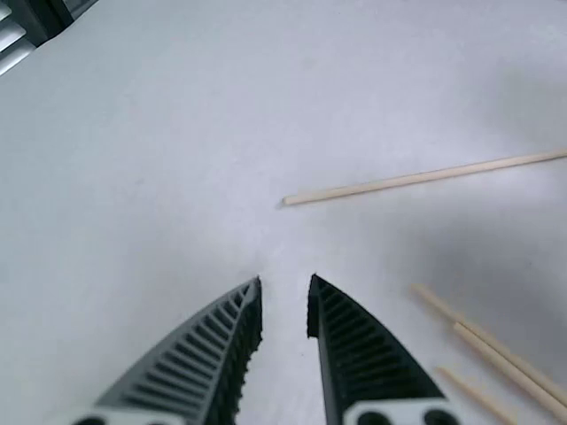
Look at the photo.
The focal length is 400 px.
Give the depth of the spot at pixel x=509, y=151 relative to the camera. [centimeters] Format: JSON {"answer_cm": 24.7}
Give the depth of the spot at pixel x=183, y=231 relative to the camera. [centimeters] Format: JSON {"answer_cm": 25.9}
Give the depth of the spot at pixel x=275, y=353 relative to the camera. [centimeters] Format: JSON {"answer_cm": 20.6}
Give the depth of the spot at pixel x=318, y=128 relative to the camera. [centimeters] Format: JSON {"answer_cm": 28.8}
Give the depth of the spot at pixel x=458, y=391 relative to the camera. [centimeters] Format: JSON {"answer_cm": 18.2}
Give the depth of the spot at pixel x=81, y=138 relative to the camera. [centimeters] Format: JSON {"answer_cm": 32.8}
